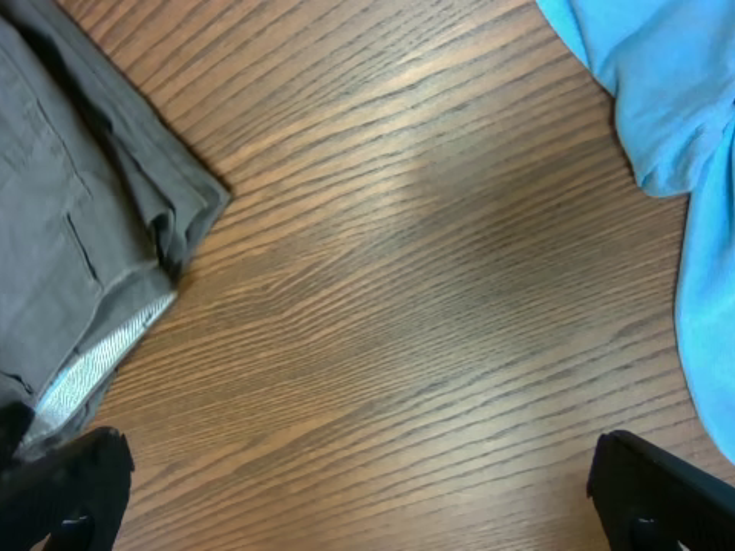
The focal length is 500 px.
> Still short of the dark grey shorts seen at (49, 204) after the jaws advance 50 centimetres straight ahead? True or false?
false
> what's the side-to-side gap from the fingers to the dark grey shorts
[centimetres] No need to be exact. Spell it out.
left nineteen centimetres
